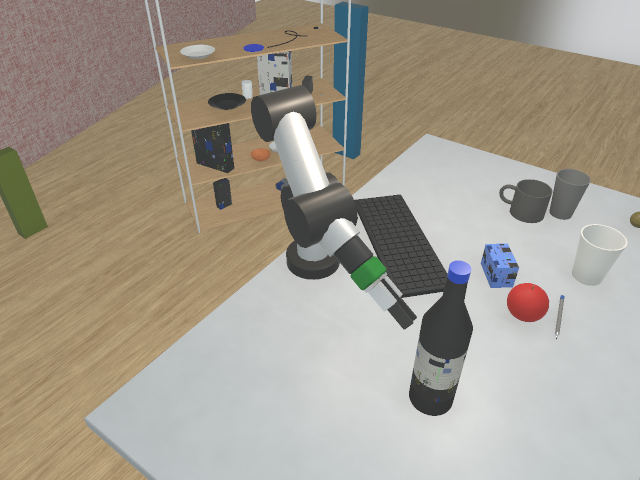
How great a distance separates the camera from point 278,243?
267.9 cm

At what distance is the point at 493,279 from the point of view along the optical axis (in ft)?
3.596

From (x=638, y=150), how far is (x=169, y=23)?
368.6 centimetres

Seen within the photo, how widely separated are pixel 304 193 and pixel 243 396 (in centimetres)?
37.1

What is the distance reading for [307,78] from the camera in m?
2.654

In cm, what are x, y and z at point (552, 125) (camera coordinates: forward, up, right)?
(372.8, 82.5, 167.4)

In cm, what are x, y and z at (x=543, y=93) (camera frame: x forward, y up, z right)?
(417.1, 118.0, 180.1)

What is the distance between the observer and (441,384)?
2.680 feet

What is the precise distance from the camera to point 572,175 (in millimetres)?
1290

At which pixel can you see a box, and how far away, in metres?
(499, 266), 1.078 metres

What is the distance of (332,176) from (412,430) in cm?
50.5

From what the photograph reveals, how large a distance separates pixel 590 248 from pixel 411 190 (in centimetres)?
48.7

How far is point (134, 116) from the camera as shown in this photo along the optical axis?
3840 millimetres

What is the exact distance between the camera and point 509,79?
4.399 meters

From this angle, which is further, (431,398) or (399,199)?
(399,199)

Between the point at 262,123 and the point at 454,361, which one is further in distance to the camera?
the point at 262,123

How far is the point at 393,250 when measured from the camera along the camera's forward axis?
1184mm

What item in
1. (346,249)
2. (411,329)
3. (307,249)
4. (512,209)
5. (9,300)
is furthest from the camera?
(9,300)
